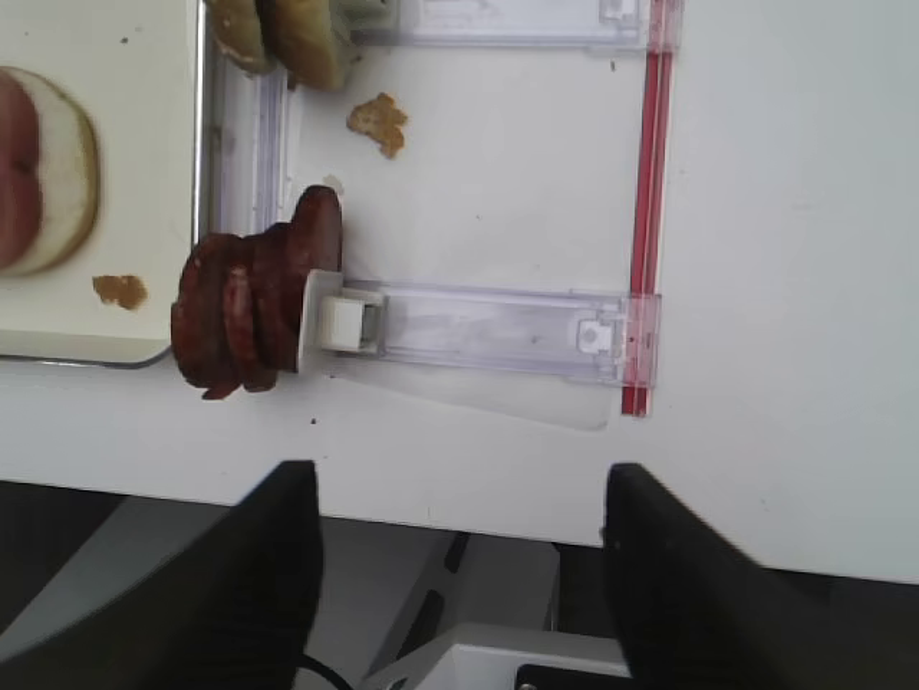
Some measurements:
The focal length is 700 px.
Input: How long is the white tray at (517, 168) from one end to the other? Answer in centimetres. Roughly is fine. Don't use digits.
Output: fifteen centimetres
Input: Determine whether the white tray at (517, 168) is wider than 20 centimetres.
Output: no
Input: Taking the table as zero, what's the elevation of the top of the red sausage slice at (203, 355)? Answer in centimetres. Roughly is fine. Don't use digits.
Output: seven centimetres
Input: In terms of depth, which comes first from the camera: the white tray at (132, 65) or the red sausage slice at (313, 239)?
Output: the red sausage slice
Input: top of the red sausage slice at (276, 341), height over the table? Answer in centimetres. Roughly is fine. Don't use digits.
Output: six centimetres
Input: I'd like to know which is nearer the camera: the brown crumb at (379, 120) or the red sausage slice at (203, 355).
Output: the red sausage slice
